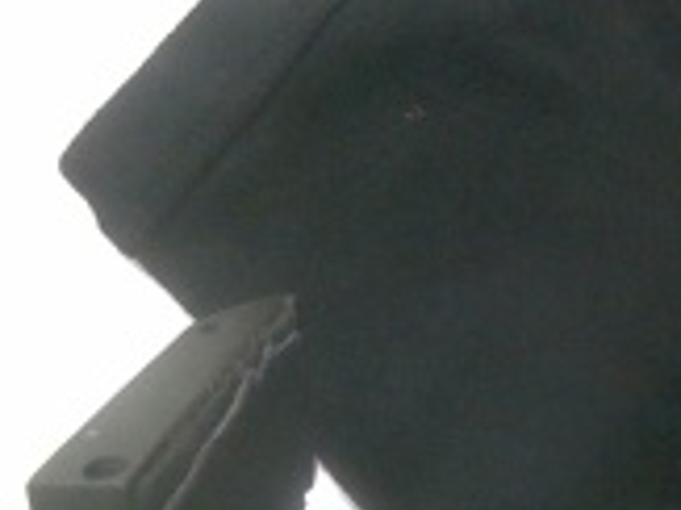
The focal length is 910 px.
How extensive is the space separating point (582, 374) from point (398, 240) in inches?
1.50

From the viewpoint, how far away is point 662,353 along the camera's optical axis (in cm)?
11.7

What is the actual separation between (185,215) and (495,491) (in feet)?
0.213

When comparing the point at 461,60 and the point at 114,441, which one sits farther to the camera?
the point at 461,60

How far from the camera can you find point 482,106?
0.155 meters

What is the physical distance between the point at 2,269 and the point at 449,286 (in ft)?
0.229

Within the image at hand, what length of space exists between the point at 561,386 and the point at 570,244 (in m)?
0.027

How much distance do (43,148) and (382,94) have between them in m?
0.056

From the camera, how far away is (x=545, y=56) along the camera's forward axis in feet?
0.510

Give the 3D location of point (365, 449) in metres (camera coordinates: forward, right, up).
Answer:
(0.120, 0.004, -0.025)

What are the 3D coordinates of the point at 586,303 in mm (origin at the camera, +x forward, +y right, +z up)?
(127, 36, -7)

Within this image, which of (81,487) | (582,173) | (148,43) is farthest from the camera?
(148,43)

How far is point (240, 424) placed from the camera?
0.083 metres

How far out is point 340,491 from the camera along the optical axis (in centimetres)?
11.8

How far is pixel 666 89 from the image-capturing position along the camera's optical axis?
0.148 m

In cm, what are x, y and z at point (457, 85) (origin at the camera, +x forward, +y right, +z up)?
(15.6, 2.0, 2.9)

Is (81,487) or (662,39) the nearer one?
(81,487)

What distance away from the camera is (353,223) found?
0.477ft

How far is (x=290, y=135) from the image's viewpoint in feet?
0.505

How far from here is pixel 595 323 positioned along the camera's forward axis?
12.4 centimetres

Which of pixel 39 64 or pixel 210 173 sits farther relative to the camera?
pixel 39 64

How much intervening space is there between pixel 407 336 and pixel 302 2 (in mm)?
64

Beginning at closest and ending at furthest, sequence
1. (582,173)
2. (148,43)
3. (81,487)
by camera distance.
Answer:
(81,487), (582,173), (148,43)
